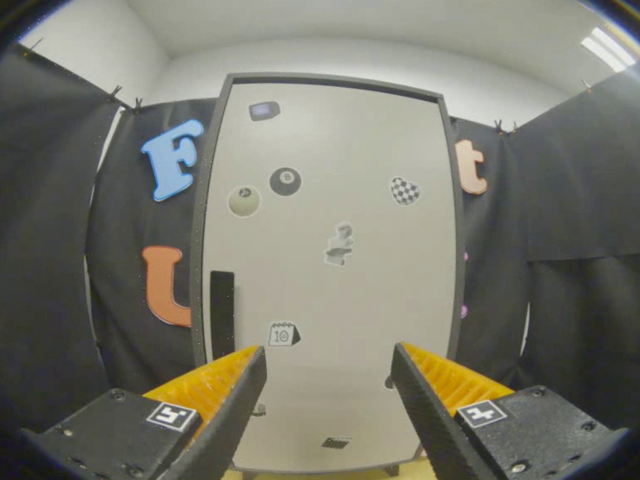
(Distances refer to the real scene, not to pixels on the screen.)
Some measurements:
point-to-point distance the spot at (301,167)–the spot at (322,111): 11.4cm
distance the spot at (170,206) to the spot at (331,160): 81.4cm
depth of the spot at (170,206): 91.2cm
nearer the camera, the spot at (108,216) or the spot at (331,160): the spot at (331,160)
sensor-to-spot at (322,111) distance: 36.4cm
